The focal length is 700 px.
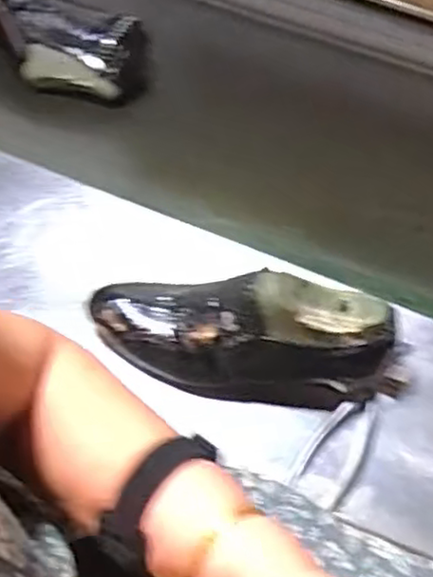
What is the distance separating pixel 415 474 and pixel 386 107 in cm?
49.8

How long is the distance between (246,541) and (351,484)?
0.911 feet

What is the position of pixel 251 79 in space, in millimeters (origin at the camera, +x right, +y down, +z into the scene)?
(46, -272, 932)

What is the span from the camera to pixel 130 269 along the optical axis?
0.68m

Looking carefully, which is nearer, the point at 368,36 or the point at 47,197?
the point at 47,197

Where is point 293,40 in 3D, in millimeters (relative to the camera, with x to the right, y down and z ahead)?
(107, -336, 972)

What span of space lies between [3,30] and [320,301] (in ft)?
1.81

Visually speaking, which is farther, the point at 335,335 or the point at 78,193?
the point at 78,193

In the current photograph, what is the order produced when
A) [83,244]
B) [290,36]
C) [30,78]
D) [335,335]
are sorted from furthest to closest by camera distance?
[290,36]
[30,78]
[83,244]
[335,335]

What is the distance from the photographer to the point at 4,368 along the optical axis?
351mm

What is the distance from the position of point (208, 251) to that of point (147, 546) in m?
0.39

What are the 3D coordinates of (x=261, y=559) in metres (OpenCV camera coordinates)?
(0.021, 0.127, 0.319)

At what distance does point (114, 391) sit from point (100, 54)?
578mm

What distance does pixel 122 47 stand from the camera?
2.792 feet

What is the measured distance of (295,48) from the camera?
963mm

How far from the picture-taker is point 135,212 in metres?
0.73

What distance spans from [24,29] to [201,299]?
1.507ft

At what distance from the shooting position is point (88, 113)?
892 mm

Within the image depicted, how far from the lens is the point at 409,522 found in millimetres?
567

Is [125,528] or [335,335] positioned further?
[335,335]

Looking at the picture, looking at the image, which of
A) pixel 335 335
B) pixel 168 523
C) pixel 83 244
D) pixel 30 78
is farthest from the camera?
pixel 30 78

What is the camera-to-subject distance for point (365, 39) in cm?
95.6

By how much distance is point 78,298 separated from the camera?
0.67 meters
